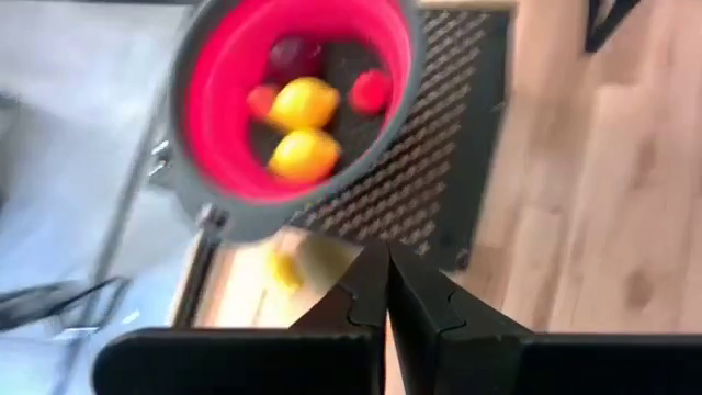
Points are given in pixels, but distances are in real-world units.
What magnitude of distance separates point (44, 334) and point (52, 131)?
1112 mm

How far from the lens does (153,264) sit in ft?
5.159

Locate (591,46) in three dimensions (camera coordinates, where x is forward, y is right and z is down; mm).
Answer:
(266, 181, -117)

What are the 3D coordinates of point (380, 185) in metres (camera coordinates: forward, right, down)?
(0.289, 0.022, -0.012)

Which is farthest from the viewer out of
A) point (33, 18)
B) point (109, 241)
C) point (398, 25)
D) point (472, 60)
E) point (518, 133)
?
point (33, 18)

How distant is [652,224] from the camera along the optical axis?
0.333m

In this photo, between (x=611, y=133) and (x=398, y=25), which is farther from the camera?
(x=611, y=133)

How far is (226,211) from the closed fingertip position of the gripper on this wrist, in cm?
15.4

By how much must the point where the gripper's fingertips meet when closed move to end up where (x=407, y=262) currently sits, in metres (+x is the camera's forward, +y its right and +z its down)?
(-0.021, 0.003, -0.004)

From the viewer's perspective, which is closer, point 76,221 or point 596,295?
point 596,295

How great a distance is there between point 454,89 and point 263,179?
0.548ft

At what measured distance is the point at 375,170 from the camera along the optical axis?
293 millimetres

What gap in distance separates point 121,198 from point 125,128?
0.367m

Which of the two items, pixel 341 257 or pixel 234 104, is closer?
pixel 234 104

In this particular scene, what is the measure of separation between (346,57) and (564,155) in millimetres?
250

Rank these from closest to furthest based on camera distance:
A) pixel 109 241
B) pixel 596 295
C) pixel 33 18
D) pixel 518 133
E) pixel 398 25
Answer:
pixel 398 25
pixel 596 295
pixel 518 133
pixel 109 241
pixel 33 18

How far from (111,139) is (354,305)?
2192mm

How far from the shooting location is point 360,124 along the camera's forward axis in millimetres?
274

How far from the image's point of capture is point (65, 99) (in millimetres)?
2026

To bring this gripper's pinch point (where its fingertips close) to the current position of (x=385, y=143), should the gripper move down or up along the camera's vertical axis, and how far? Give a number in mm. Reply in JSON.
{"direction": "up", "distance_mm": 52}

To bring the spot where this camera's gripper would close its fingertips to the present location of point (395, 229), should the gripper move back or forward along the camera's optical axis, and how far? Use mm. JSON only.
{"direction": "forward", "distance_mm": 167}

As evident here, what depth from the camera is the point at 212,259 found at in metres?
0.488

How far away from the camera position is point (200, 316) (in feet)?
1.571

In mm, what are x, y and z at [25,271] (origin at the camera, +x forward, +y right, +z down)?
(1864, -1737, 376)

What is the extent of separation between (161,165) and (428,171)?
0.273m

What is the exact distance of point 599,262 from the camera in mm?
342

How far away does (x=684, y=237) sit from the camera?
32.3cm
